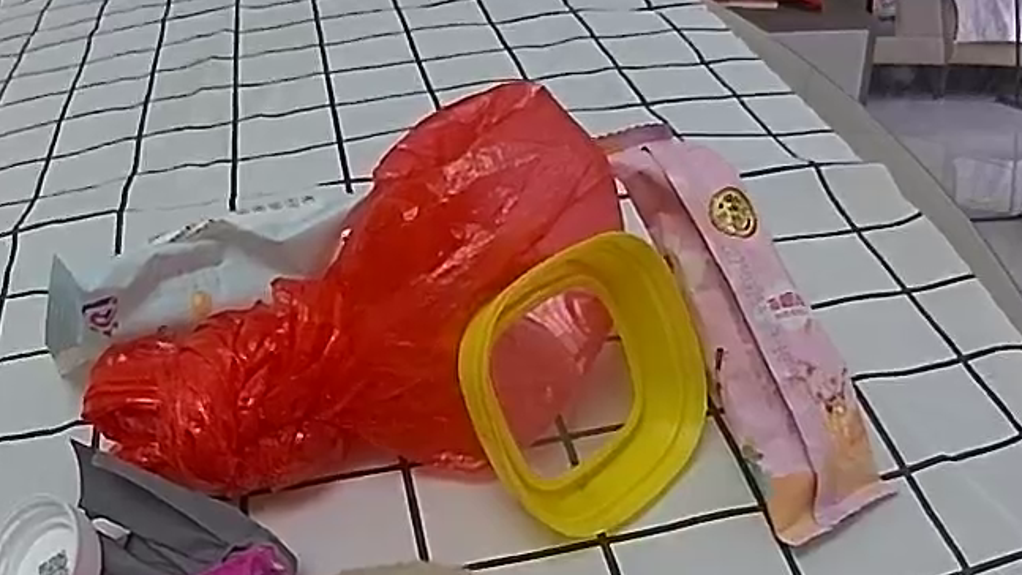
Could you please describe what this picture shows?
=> A red plastic bag, a yellow plastic frame-like piece, several wrappers and a white round item lie on a checked cloth.
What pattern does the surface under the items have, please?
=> A black grid on white
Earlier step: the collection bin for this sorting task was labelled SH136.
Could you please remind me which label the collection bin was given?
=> The collection bin was labelled SH136.
Estimate the camera's range to the pink snack wrapper at [773, 340]. Use m. Digits only.
=> 0.249
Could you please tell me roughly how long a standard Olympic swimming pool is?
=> 50 metres
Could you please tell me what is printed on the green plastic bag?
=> The plastic bag is red, with no print visible.
Looking at the picture, what's the actual width of the pink snack wrapper at [773, 340] (m)? Digits only.
=> 0.031
